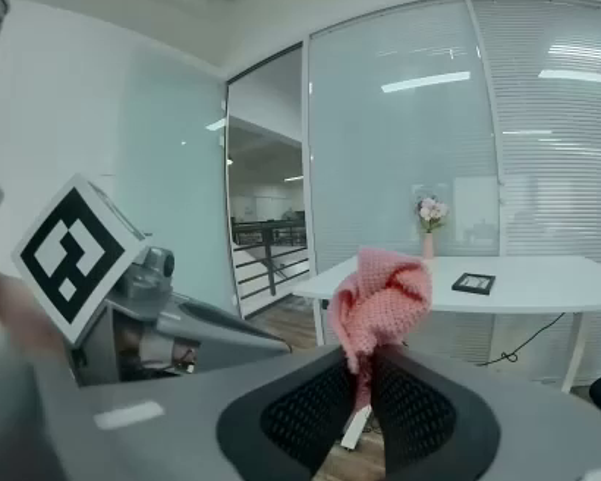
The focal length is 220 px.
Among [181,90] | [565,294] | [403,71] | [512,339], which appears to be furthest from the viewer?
[181,90]

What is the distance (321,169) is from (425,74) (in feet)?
2.67

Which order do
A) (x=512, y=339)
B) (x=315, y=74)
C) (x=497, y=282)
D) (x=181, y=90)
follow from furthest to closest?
1. (x=181, y=90)
2. (x=315, y=74)
3. (x=512, y=339)
4. (x=497, y=282)

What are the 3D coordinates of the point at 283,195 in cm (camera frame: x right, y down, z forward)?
(-13.7, -34.6, 174.1)

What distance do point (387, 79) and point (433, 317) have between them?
134.9cm

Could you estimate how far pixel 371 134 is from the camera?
110.6 centimetres

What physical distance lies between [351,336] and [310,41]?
1889 mm

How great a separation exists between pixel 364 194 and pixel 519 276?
86.7cm

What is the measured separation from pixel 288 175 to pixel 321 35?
1052mm

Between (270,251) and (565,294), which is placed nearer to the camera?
(565,294)

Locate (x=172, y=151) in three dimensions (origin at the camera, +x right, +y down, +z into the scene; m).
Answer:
(-1.013, -0.656, 1.620)

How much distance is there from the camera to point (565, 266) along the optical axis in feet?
1.55

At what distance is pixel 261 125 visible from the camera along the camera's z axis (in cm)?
175.8

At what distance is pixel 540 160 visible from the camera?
58.7 cm

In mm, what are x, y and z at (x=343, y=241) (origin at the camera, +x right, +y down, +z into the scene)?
(253, 5, 1297)

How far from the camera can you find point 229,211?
200.2 cm

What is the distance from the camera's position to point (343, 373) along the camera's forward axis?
93 mm

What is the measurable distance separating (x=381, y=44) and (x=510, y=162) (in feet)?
3.31

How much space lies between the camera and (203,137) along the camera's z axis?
70.40 inches

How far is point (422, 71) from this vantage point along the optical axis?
2.864 feet

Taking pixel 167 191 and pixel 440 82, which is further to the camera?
pixel 167 191

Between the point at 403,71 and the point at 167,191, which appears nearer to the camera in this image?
the point at 403,71

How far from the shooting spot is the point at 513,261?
0.67 meters
